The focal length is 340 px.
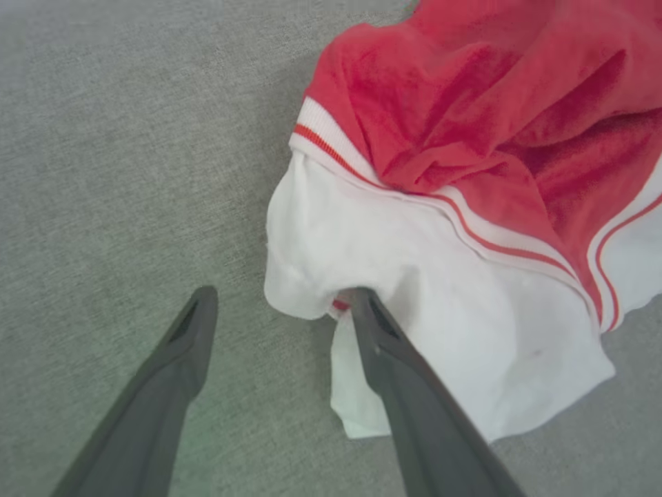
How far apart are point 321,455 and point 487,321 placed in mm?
83

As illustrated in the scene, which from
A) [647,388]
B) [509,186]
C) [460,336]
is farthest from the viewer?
[647,388]

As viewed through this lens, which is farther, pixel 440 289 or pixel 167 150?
pixel 167 150

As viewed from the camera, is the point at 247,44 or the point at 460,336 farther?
the point at 247,44

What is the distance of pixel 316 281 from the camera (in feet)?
0.359

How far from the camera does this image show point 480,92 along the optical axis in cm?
13.3

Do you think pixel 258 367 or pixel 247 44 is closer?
pixel 258 367

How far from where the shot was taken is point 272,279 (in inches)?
4.52

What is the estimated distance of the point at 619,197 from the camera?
0.508 ft

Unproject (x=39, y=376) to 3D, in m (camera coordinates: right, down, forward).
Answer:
(-0.110, 0.049, 0.115)

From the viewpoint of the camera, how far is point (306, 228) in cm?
11.1

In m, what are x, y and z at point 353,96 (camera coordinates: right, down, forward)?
(0.009, -0.060, 0.133)

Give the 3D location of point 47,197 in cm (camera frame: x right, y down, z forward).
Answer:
(-12.2, -2.2, 13.0)

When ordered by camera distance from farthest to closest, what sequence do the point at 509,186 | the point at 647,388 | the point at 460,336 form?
the point at 647,388 → the point at 509,186 → the point at 460,336

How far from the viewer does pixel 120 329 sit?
0.126 meters

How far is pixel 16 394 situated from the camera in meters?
0.112

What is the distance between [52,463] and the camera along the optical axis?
4.37 inches

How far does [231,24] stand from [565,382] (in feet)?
0.741

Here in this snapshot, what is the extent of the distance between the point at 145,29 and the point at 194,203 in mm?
108

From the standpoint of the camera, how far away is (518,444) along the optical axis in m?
0.166

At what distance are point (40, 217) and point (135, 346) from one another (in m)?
0.069

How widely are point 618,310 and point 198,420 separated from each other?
7.67 inches
